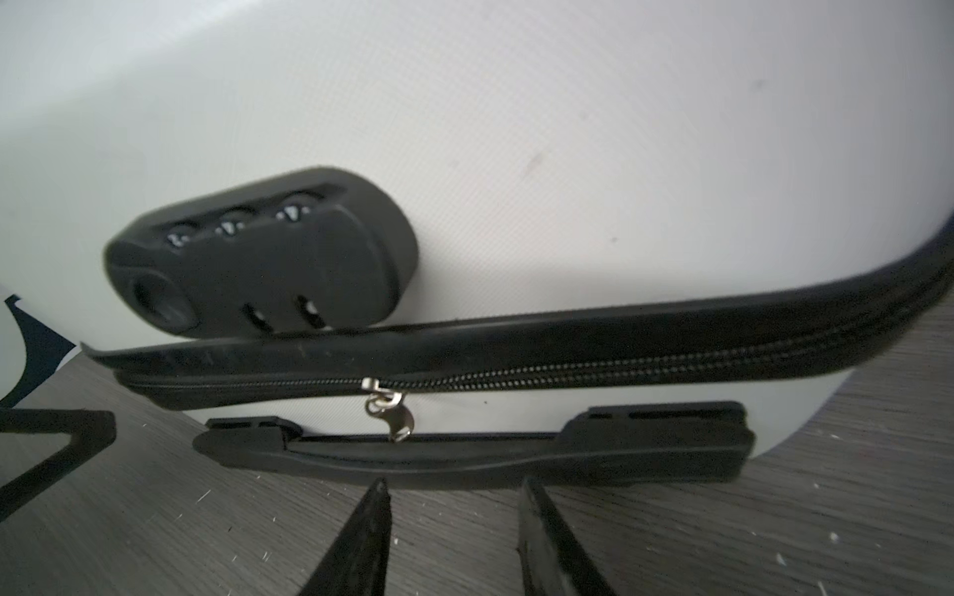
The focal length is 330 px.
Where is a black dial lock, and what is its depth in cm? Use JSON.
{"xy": [289, 253], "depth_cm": 7.2}
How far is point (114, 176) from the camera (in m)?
0.083
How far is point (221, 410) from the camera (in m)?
0.152
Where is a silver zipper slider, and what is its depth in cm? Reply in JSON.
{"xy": [385, 408], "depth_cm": 12.1}
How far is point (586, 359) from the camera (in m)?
0.088
